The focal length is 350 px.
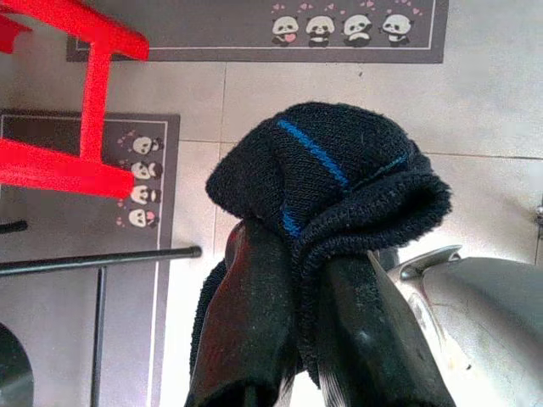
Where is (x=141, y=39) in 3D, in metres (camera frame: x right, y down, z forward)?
(-0.259, -0.313, 0.660)

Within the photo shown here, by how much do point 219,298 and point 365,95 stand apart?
0.605m

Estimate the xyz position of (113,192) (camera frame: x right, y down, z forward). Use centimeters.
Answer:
(-31.0, -1.8, 65.6)

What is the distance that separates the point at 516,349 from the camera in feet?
0.600

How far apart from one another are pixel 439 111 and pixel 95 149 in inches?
23.48

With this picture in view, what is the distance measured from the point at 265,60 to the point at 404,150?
62.4 cm

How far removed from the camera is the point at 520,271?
23.6 centimetres

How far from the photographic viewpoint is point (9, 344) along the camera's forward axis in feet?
1.077

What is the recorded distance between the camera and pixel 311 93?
0.626 m

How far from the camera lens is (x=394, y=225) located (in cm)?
6.7

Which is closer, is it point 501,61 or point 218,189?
point 218,189

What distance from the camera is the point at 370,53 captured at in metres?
0.603

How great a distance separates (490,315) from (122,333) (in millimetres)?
709

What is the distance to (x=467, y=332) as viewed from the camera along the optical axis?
9.14 inches

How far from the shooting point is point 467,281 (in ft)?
0.807

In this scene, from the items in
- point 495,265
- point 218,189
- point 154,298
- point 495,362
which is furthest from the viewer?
point 154,298

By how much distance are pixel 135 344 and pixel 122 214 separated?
0.274 meters

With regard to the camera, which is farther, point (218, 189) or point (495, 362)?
point (495, 362)

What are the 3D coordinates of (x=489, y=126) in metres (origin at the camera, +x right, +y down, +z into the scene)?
(0.358, -0.125, 0.571)

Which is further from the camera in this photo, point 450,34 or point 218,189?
point 450,34

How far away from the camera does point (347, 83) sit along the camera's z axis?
612mm

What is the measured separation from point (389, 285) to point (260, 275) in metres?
0.025

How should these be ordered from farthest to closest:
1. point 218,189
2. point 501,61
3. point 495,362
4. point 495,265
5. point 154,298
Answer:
point 154,298
point 501,61
point 495,265
point 495,362
point 218,189
